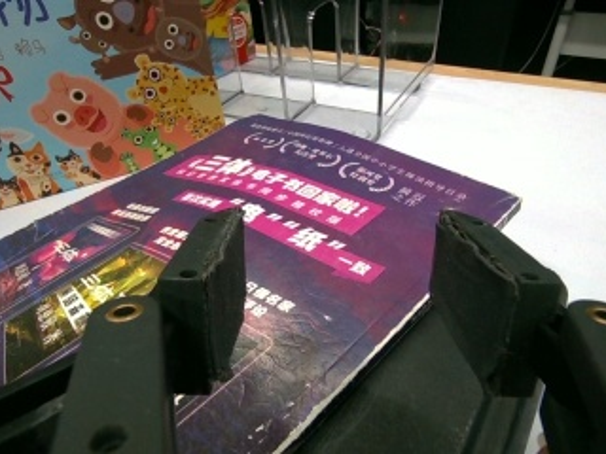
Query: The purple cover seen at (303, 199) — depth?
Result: 18.8 cm
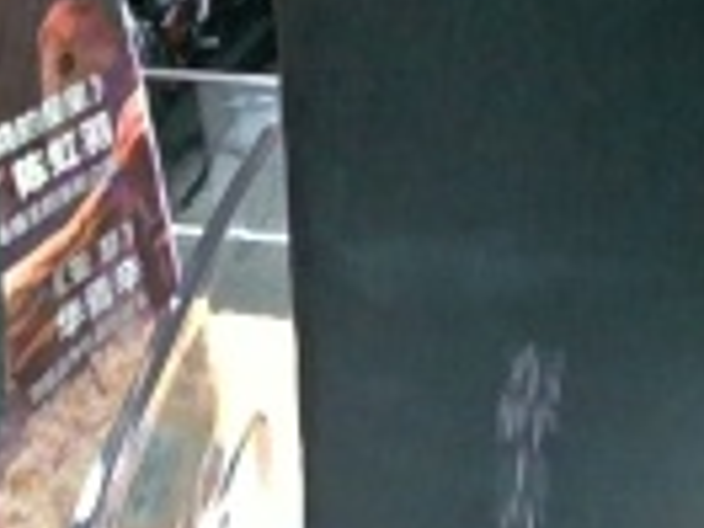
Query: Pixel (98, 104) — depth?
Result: 23.1 cm
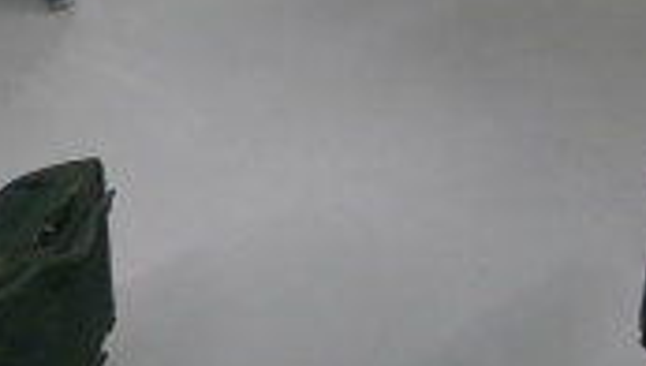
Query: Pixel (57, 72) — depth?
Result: 21.6 cm
